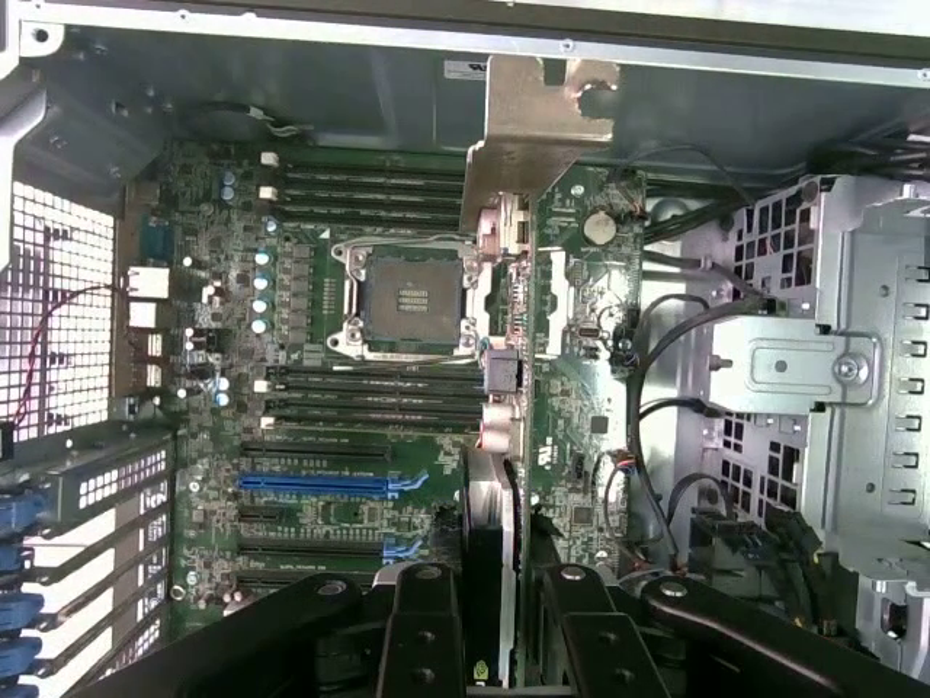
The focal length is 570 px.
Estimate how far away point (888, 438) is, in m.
0.290
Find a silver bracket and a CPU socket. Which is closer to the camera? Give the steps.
Silver bracket: pixel (773, 367), depth ≈ 28.5 cm
CPU socket: pixel (414, 291), depth ≈ 35.3 cm
Depths: 28.5 < 35.3
Closer: silver bracket
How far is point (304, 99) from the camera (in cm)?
27.9
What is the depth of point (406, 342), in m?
0.355
